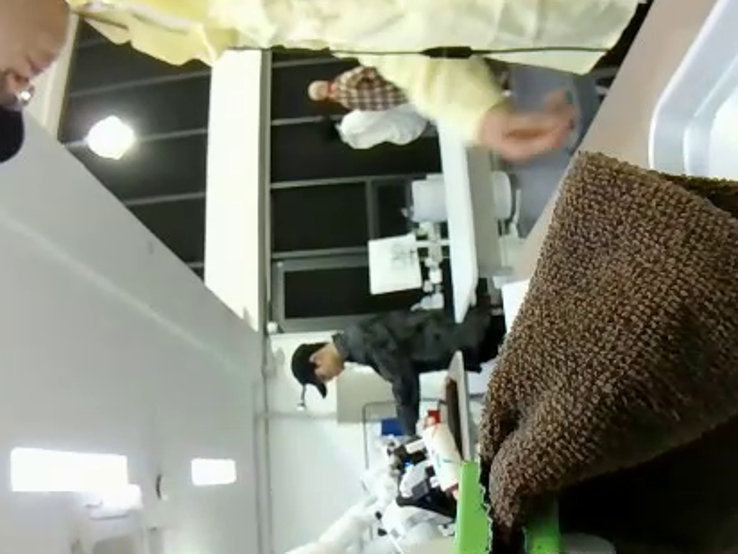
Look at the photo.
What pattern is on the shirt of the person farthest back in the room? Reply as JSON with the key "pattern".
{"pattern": "checkered"}
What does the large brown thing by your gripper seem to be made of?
It seems to be made of a fuzzy, looped fabric like terry cloth.
what's the real distance the bunched brown cloth seen at <674, 346> to pixel <557, 45>
26.3 in
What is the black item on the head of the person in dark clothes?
It is a cap with a brim.
Quick one: depth of the bunched brown cloth seen at <674, 346>?
3.7 in
